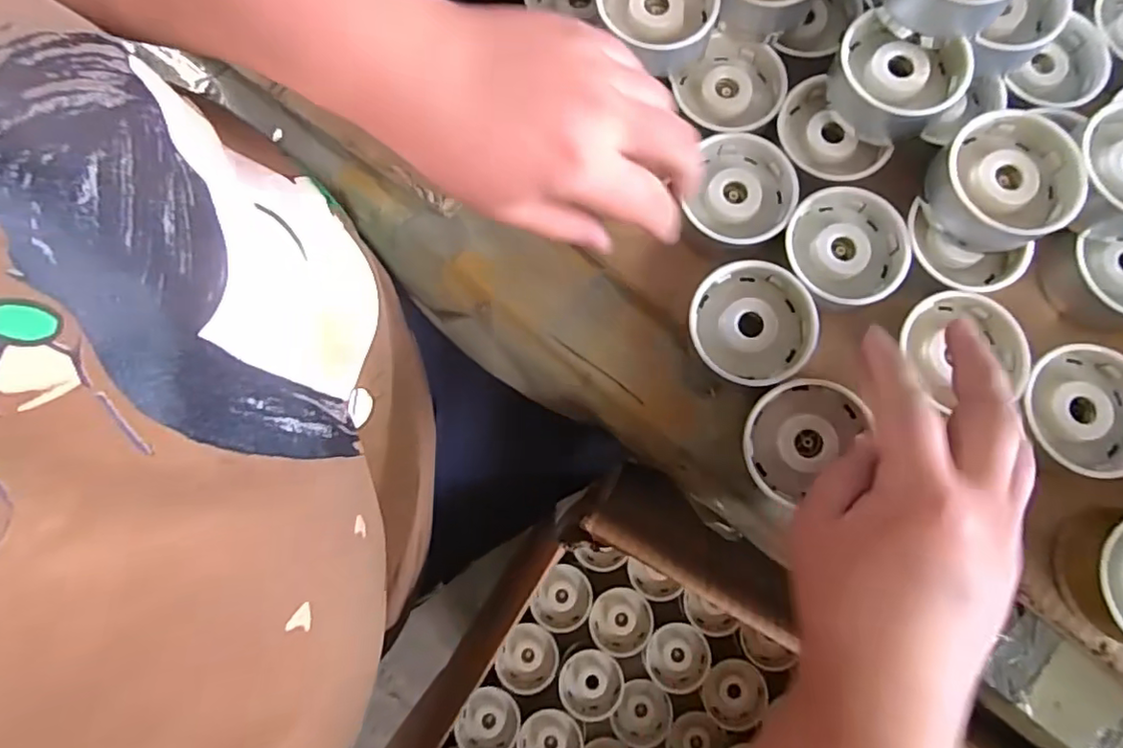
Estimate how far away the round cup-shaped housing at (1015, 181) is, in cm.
31.2
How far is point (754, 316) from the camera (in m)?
0.31
